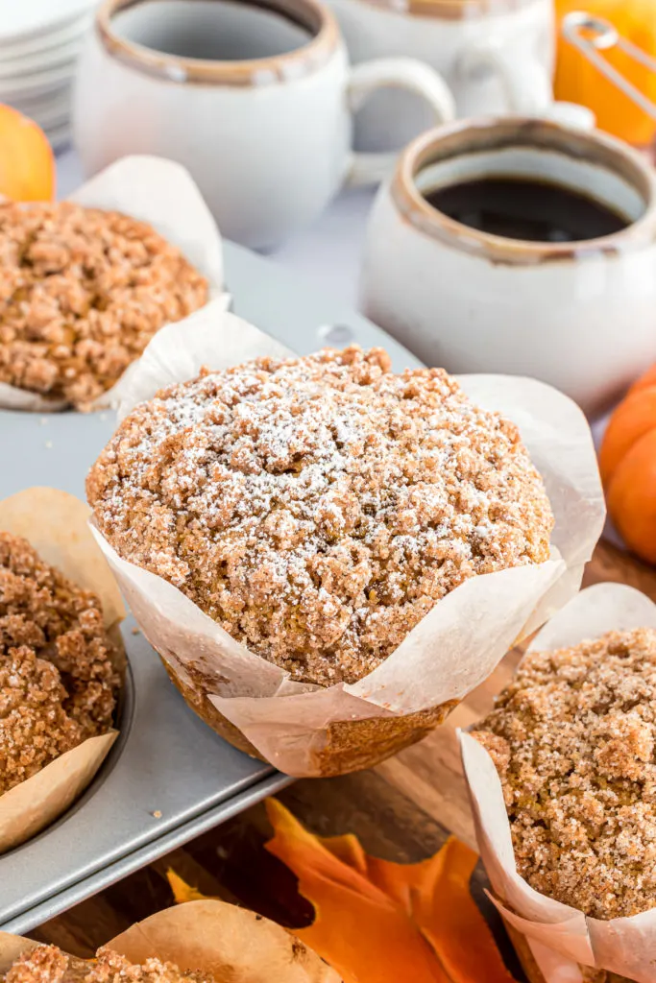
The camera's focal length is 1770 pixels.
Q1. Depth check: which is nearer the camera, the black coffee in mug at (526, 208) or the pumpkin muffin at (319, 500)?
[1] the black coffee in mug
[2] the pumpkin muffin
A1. [2]

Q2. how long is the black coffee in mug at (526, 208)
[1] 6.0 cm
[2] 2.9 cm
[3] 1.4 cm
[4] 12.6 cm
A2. [1]

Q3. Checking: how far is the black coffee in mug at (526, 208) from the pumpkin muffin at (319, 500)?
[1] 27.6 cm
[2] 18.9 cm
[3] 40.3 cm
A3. [2]

